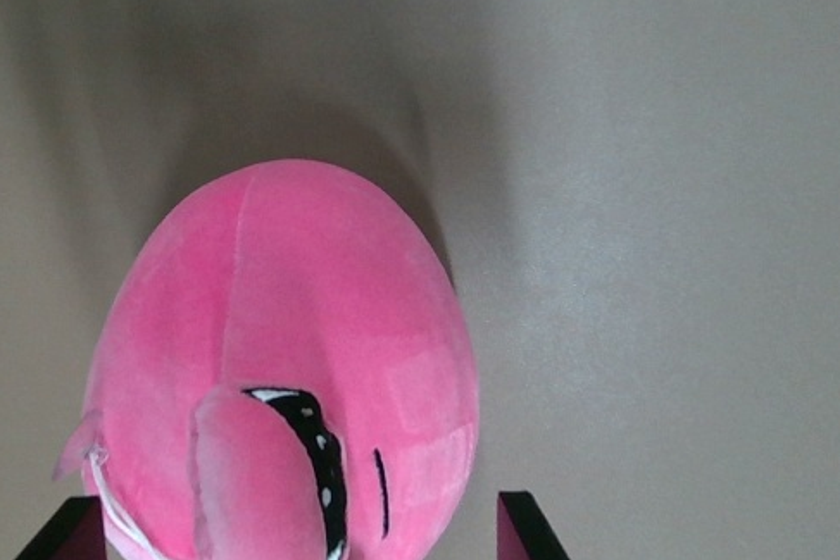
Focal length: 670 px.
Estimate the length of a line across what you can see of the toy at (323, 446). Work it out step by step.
Real size ≈ 14.6 cm
Edges: (115, 303), (441, 528)
Size in pixels = sqrt((441 - 115)^2 + (528 - 303)^2) = 396 px
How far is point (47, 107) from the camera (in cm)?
34.2
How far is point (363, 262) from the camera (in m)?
0.228
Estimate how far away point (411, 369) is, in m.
0.219
